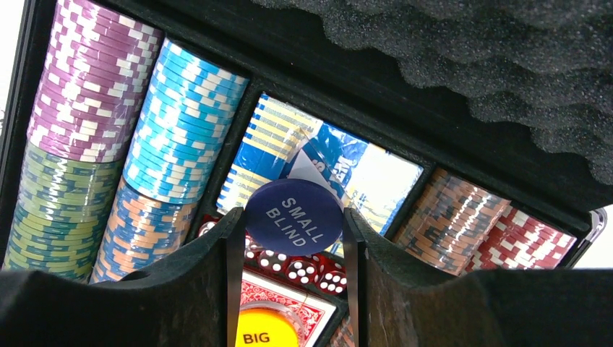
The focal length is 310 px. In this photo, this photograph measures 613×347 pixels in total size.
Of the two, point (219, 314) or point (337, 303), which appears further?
point (337, 303)

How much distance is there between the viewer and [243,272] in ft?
0.595

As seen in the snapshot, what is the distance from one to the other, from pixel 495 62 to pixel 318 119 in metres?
0.076

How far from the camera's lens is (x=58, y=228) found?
5.91 inches

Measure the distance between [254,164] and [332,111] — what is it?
0.047 metres

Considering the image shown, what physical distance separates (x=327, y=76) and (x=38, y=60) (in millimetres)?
131

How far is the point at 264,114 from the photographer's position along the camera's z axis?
151mm

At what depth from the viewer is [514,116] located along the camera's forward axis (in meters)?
0.128

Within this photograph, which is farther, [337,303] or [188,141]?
[337,303]

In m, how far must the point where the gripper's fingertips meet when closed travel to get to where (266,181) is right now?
0.026

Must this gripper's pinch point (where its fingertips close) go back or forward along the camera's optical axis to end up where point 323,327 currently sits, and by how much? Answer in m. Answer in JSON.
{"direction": "forward", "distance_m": 0.045}

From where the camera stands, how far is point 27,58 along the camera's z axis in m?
0.139

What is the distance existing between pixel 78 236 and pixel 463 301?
0.181m

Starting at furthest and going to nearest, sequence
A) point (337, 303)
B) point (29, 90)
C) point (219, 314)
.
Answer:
1. point (337, 303)
2. point (29, 90)
3. point (219, 314)

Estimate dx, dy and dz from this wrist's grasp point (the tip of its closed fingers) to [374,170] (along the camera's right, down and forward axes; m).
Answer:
(0.039, -0.021, 0.012)

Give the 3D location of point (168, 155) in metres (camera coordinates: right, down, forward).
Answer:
(-0.062, -0.009, 0.138)

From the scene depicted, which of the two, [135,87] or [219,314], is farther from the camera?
[135,87]

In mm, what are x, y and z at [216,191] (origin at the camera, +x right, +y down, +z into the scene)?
(-48, 8, 165)

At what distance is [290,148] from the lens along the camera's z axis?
15.6 cm

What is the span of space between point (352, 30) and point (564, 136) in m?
0.099

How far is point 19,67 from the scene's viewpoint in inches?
5.49

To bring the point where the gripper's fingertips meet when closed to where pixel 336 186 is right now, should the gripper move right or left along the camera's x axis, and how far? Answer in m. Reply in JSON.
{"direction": "right", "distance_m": 0.020}

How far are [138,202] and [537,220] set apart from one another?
7.65 inches

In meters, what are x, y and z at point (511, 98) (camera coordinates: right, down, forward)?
(0.078, -0.030, 0.120)

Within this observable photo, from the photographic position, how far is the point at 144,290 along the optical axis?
2.01 inches

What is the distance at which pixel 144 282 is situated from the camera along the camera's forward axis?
65 millimetres

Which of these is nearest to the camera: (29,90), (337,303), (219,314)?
(219,314)
